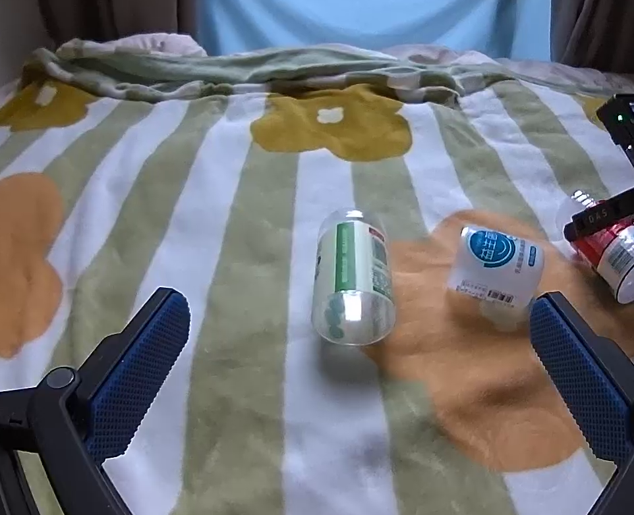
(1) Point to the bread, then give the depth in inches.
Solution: I can't find the bread in this picture.
(2) Tell me the distance from the camera to the green-label cup. Report lengths in inches.
Solution: 10.7 inches
